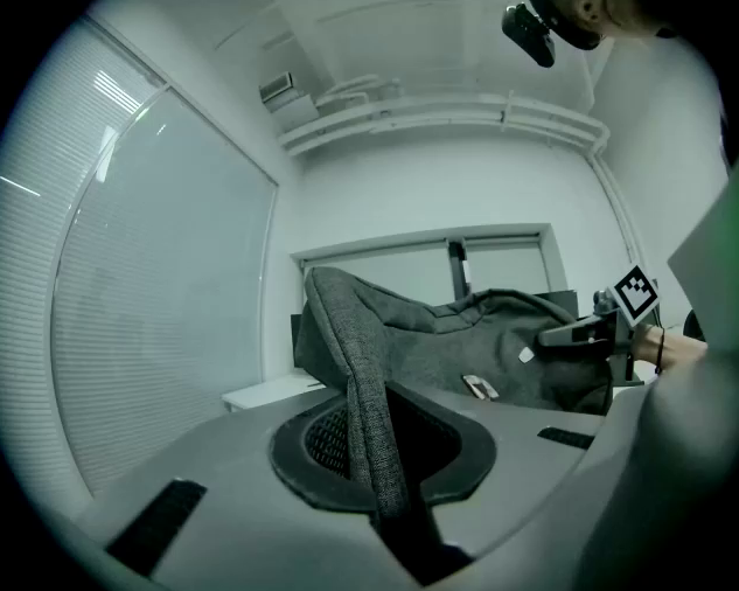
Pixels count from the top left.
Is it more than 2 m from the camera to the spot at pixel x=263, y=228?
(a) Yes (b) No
(b)
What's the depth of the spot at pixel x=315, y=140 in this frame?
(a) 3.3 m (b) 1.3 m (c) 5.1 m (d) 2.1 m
(b)
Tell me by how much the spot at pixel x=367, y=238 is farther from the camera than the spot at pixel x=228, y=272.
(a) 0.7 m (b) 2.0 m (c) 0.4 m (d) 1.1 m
(c)
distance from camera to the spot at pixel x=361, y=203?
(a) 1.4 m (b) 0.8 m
(a)
